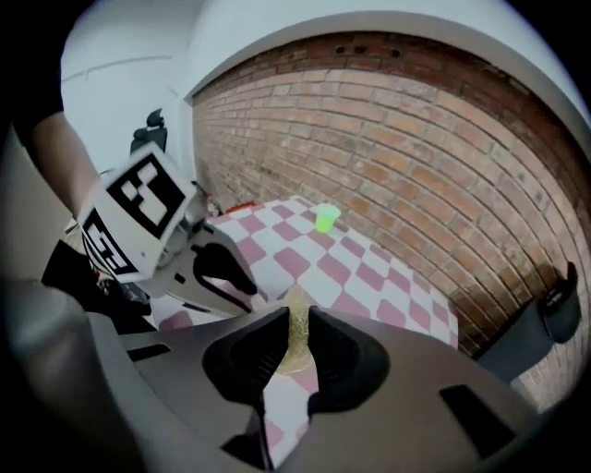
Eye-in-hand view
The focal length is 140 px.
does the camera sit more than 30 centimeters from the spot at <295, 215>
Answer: yes
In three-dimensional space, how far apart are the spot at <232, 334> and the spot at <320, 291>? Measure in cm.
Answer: 26.2
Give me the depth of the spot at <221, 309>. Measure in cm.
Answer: 11.8
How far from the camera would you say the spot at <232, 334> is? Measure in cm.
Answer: 5.7
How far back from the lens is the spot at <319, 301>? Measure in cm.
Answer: 27.7
